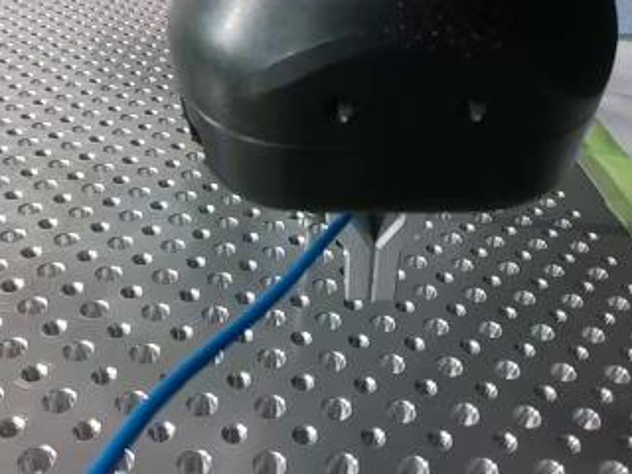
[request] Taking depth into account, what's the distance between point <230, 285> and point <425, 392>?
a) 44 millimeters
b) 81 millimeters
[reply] b
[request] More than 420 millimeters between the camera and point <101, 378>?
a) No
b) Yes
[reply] a
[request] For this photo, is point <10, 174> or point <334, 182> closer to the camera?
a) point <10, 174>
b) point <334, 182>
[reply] b
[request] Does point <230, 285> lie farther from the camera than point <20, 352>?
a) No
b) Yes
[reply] b
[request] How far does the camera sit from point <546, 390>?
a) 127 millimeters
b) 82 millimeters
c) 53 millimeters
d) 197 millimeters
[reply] d
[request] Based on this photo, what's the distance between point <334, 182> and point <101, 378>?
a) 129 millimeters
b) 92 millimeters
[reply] a
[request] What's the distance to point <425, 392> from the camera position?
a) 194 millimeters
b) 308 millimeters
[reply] a
